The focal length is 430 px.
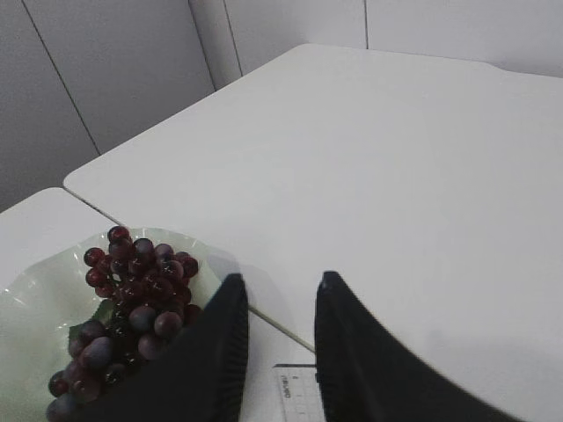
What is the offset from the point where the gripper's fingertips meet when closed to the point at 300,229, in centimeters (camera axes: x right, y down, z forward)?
(2.0, 1.3, 35.0)

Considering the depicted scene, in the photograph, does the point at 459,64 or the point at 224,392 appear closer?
the point at 224,392

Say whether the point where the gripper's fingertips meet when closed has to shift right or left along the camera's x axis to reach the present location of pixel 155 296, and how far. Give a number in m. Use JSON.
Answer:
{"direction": "left", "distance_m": 0.097}

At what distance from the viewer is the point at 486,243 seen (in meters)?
0.41

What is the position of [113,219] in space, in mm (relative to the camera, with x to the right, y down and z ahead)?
(-217, 32, 554)

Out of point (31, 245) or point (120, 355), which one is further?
point (31, 245)

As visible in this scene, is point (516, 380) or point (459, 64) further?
point (459, 64)

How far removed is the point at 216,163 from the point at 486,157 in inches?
13.86

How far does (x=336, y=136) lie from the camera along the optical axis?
24.27 inches

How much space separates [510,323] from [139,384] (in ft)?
1.13

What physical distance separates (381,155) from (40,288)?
0.41 metres

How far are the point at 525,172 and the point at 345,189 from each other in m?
0.20

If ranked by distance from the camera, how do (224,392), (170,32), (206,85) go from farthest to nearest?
(206,85) → (170,32) → (224,392)

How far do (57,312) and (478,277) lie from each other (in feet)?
1.27

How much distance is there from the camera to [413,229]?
0.44m

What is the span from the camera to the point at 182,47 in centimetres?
119.5

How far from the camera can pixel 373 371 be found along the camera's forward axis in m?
0.07

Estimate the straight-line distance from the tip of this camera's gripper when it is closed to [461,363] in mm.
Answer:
259

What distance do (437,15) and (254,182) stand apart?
447mm

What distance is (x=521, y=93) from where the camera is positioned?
24.38 inches

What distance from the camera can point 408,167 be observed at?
1.730 ft

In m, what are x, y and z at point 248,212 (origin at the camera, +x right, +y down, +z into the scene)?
(-0.041, 0.021, 0.512)

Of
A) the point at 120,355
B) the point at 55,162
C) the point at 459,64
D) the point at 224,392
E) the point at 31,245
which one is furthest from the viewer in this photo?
the point at 55,162

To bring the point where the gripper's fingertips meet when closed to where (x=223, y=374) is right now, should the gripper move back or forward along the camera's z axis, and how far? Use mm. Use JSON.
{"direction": "back", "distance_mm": 43}

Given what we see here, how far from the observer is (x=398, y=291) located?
38.3cm

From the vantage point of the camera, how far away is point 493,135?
0.55 metres

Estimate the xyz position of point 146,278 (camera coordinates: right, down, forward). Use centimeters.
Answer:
(-11.3, 6.9, 35.7)
